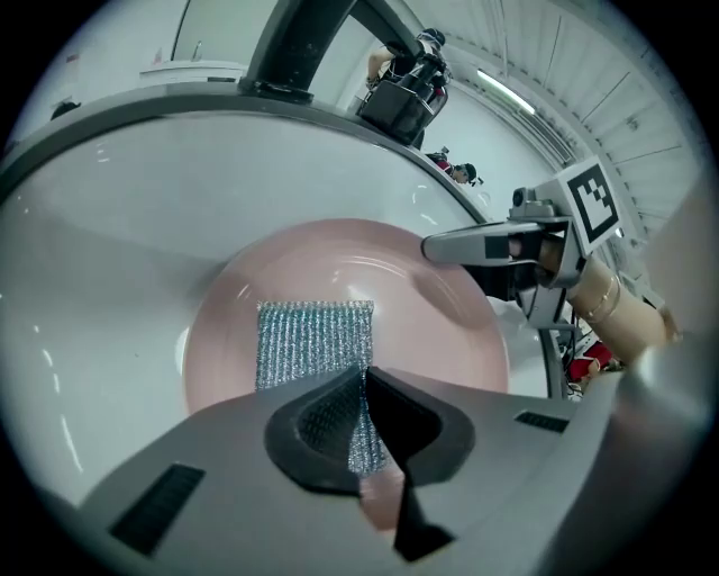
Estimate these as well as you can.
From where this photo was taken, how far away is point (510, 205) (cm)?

about 279.8 centimeters

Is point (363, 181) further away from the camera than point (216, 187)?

yes

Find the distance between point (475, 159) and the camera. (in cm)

about 276.9 centimeters

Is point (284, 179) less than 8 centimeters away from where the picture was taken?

no

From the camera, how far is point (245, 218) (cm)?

about 11.1 centimeters

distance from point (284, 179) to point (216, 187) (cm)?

about 5.3 centimeters

